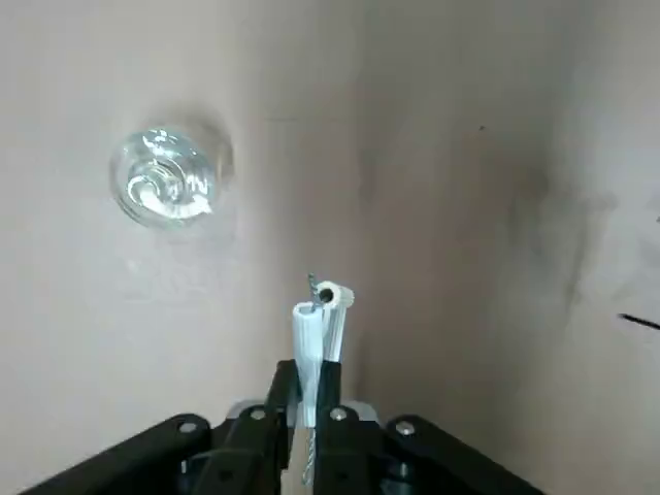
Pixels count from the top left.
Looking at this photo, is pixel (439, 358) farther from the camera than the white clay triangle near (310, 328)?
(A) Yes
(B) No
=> (A)
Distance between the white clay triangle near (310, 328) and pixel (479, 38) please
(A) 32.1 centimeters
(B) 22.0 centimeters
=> (A)
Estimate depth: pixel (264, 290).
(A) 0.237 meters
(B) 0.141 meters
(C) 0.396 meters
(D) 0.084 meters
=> (C)
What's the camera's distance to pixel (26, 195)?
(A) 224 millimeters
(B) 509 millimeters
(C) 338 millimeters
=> (C)
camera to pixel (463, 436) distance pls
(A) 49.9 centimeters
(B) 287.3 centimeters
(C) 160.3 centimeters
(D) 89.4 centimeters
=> (A)
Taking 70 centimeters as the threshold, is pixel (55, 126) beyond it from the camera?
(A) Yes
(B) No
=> (B)
